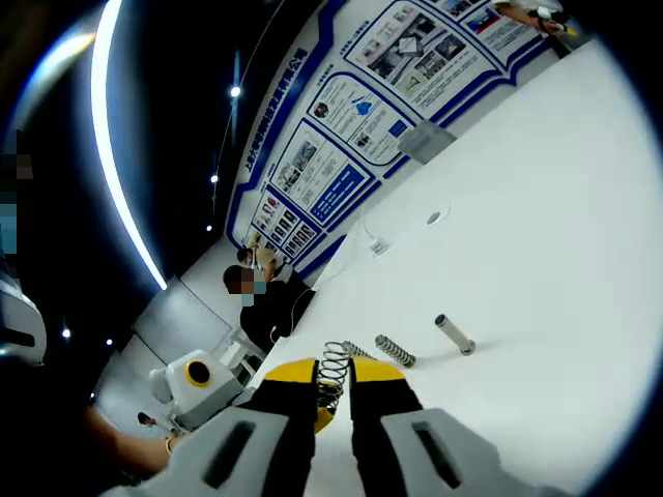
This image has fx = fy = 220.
Question: Could you estimate how far pixel (496, 144) is from the camera (metres)? Leave out the unit.
Answer: 0.40

Question: Estimate depth: pixel (326, 188). Use metres. Leave out the unit.
Answer: 2.68

Question: which one closer to camera, pixel (457, 177) or pixel (356, 159)?
Answer: pixel (457, 177)

Question: Pixel (377, 118) vs pixel (366, 328), which is nearer the lens?
Answer: pixel (366, 328)

Question: how far away is pixel (326, 188) from pixel (457, 177)
Use metres. Leave out the unit.
Answer: 2.33

